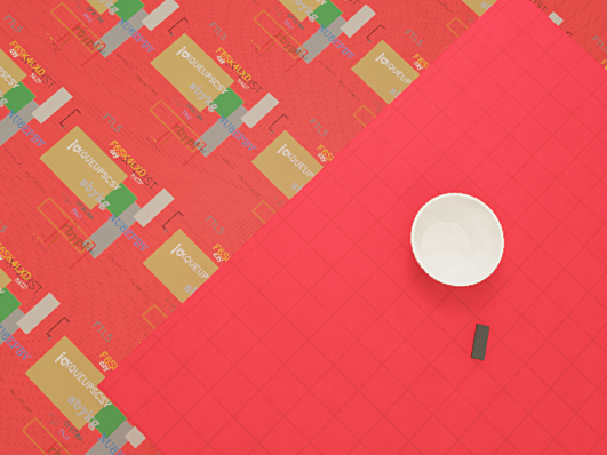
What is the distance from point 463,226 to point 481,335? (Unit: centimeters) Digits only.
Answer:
17
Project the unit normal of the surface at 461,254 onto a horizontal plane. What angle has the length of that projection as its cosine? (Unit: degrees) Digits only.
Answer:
90
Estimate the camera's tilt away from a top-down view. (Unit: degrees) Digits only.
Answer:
14
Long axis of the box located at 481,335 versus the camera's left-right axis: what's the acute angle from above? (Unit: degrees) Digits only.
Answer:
78
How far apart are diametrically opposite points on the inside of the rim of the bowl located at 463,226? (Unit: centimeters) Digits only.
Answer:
13
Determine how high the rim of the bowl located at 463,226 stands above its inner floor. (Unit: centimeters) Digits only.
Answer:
5
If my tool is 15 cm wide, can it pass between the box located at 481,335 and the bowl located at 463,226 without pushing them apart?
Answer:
No.
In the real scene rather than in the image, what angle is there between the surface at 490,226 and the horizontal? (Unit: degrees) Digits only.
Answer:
70
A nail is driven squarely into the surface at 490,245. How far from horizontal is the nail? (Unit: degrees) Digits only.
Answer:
25
